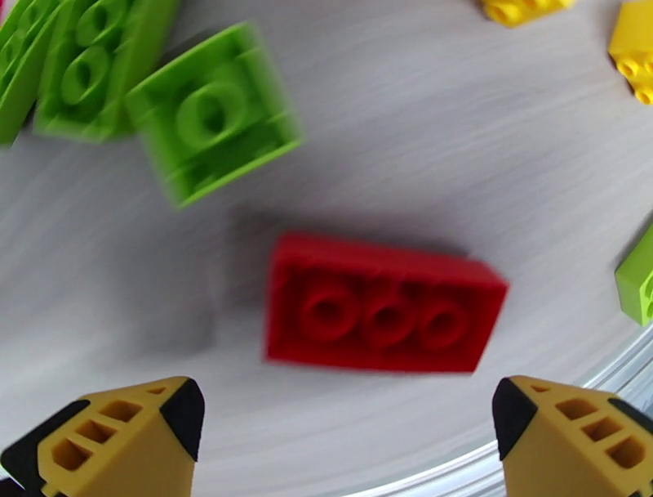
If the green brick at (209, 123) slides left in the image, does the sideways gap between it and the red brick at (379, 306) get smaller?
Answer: no
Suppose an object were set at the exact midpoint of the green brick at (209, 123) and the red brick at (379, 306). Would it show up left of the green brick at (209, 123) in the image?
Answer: no
